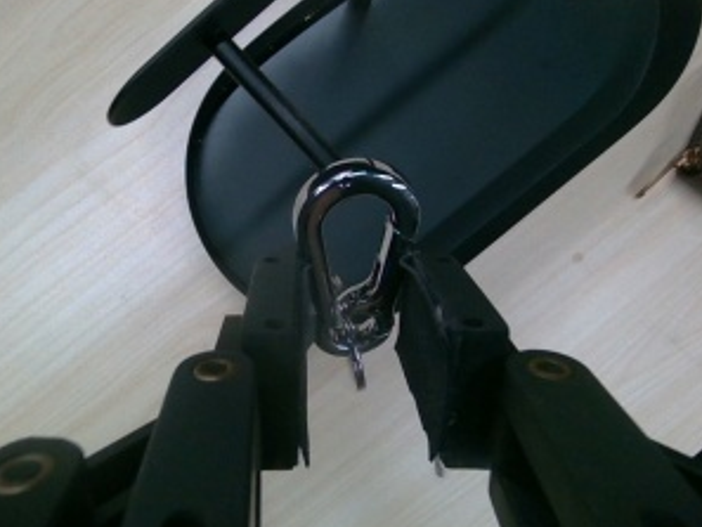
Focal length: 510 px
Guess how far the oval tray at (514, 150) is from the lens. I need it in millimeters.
298
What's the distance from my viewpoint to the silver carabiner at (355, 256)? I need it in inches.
11.4
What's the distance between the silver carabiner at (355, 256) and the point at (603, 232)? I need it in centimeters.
14.9
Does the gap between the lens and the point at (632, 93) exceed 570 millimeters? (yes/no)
No
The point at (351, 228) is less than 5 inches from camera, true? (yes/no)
No
